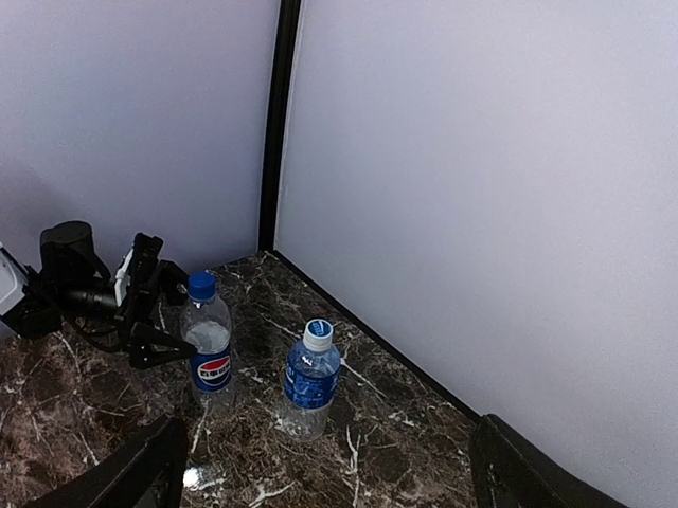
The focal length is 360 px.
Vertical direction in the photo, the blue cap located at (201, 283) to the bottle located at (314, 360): down.
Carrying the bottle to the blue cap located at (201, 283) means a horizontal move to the left in the frame.
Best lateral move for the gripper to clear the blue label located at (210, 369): right.
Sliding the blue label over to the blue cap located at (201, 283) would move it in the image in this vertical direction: up.
